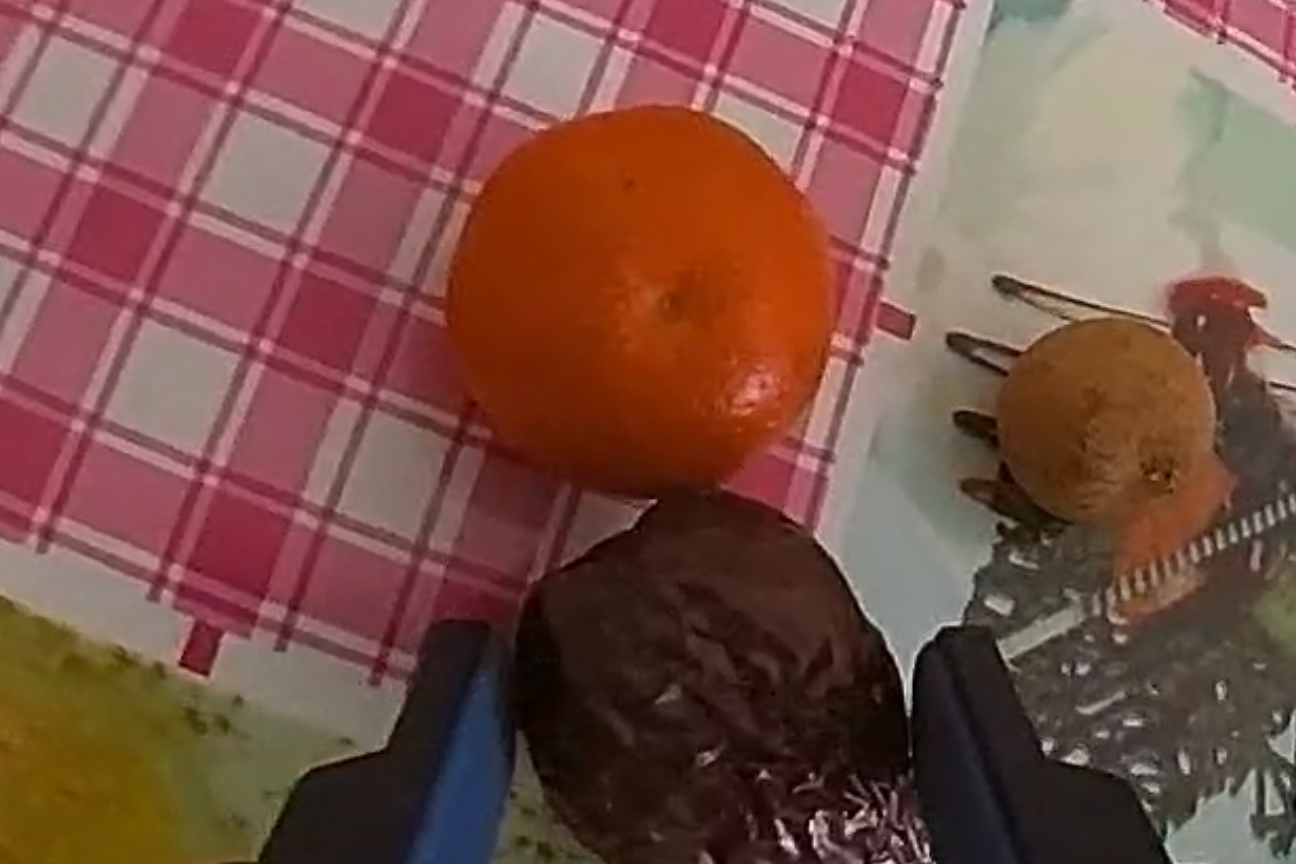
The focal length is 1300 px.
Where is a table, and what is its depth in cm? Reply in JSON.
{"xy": [175, 13], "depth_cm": 14.0}
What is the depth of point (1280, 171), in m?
0.186
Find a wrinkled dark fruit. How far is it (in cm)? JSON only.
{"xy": [728, 740], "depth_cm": 10.8}
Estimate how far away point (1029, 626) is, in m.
0.157
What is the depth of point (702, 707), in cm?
10.8
